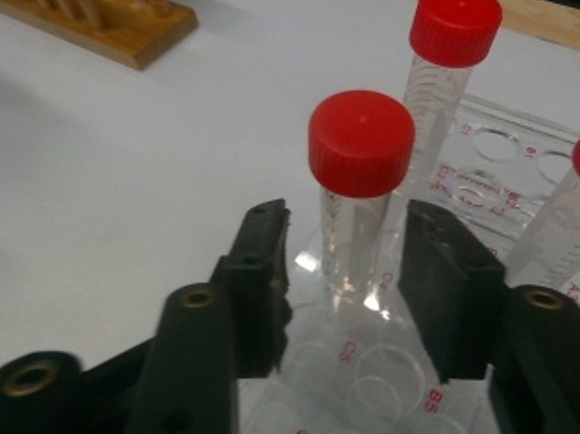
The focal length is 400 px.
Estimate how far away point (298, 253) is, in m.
0.205
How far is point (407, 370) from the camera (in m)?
0.167
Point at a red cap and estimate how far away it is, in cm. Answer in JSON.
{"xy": [362, 126], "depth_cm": 6.1}
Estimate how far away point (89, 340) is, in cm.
18.2
